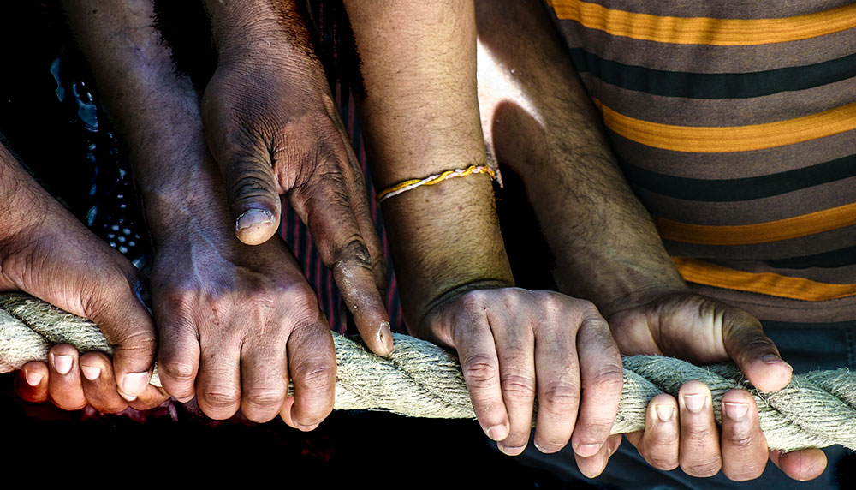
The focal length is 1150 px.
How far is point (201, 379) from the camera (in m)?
0.503
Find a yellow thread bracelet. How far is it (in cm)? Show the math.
Pixel: (433, 181)
Edge pixels: (377, 194), (490, 167)
Span in the image = sqrt((490 - 377)**2 + (194 - 167)**2) = 116 px
Actual span ~ 6.2 cm
Depth = focal length * actual span / span in the image = 1150 * 6.2 / 116 = 61.5 cm
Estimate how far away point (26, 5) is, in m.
0.620
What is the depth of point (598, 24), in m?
0.649
